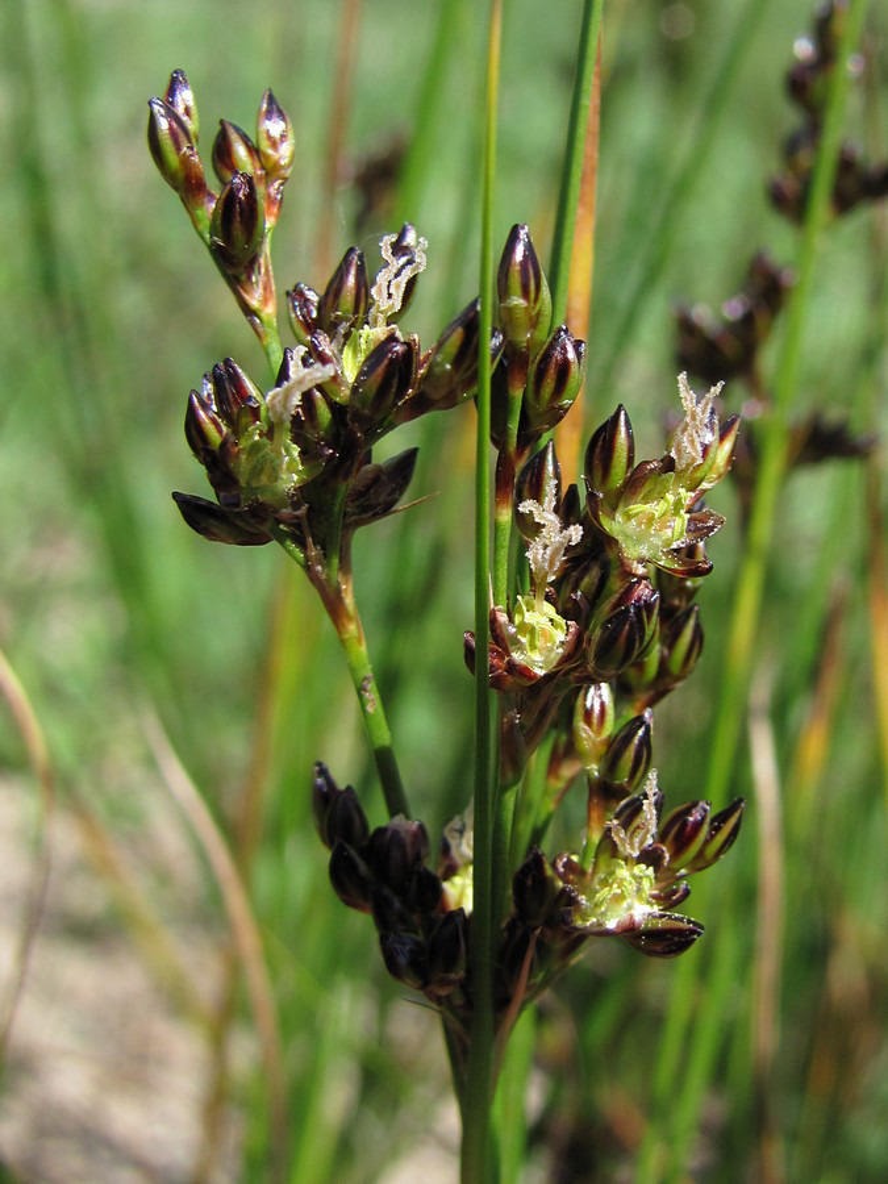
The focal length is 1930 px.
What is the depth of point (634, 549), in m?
0.07
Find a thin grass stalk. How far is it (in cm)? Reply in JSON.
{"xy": [750, 624], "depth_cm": 10.2}
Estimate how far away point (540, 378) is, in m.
0.07
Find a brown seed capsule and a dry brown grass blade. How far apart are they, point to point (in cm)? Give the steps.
Brown seed capsule: pixel (611, 454), depth ≈ 6.7 cm
Dry brown grass blade: pixel (583, 274), depth ≈ 8.0 cm
Gap in the image plane ≈ 0.8 cm
Depth gap = 8.0 − 6.7 = 1.3 cm
Straight-line distance = √(gap in the image plane² + depth gap²) = √(0.8² + 1.3²) = 1.5 cm
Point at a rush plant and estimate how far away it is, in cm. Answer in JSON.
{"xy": [536, 622], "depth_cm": 6.5}
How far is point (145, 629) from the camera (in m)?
0.13
